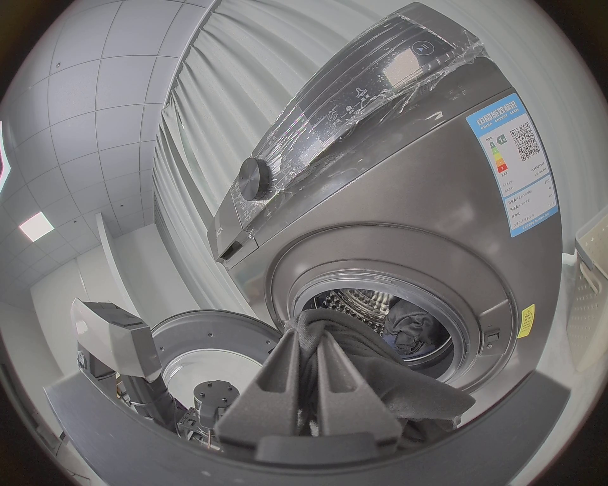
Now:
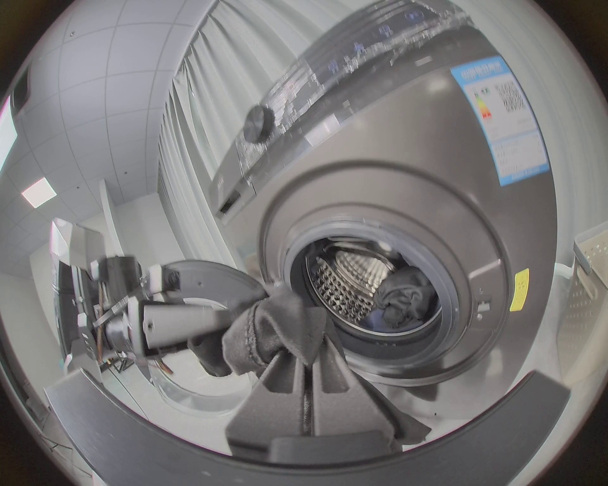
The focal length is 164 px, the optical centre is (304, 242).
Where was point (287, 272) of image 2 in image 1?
[297, 316]
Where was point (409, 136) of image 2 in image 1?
[416, 196]
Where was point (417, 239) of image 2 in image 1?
[425, 290]
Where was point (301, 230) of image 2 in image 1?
[309, 281]
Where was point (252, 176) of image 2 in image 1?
[253, 230]
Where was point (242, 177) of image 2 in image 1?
[242, 230]
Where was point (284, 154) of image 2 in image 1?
[285, 211]
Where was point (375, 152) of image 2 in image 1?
[381, 212]
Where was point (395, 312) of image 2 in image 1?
[407, 338]
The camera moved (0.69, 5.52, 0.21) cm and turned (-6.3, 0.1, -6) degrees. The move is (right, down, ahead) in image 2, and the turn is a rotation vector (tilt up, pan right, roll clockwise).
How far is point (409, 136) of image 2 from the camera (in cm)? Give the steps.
Match in image 1: (416, 196)
Lens distortion: too large to triangulate
Estimated depth ~ 12.1 cm
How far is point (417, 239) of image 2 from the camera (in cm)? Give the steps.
Match in image 1: (425, 290)
Lens distortion: too large to triangulate
Estimated depth ~ 16.5 cm
